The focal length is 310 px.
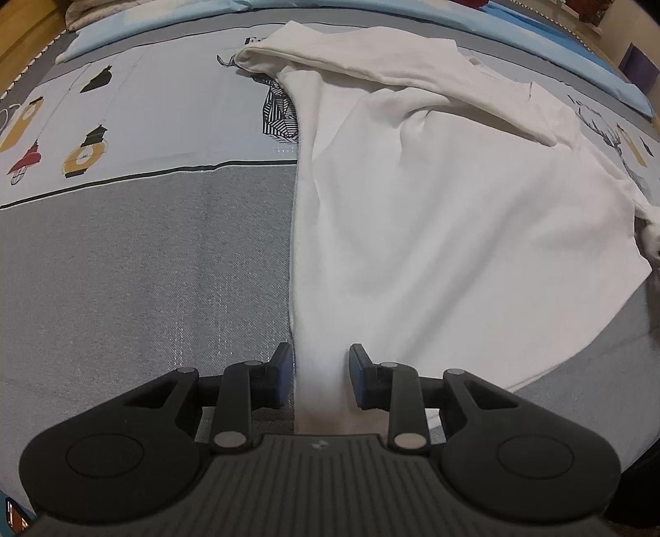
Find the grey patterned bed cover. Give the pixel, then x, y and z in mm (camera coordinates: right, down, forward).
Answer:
(144, 268), at (-139, -6, 211)

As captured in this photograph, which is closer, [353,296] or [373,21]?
[353,296]

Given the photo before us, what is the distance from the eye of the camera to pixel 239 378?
92mm

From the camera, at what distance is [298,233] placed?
21.3cm

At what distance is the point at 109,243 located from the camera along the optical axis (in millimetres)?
216

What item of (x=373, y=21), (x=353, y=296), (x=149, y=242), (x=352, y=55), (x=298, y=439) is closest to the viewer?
(x=298, y=439)

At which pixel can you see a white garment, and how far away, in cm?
(434,215), 23.0 cm

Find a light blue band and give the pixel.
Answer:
(516, 28)

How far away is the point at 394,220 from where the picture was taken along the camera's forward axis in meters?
0.23

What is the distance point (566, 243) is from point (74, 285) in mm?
444

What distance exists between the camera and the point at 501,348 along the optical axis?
186 mm

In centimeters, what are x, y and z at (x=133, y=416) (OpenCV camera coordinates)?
(-4.7, 3.5, 6.0)

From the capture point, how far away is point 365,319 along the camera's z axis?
0.19 meters

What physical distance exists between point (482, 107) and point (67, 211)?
18.11 inches

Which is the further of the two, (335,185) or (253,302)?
(335,185)

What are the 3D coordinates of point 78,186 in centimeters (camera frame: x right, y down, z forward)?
(-25.6, -9.4, 23.6)

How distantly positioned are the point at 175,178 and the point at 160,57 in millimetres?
285

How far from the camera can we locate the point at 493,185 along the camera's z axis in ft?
0.79

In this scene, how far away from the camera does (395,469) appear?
0.05m

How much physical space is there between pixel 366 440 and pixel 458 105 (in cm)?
35.2
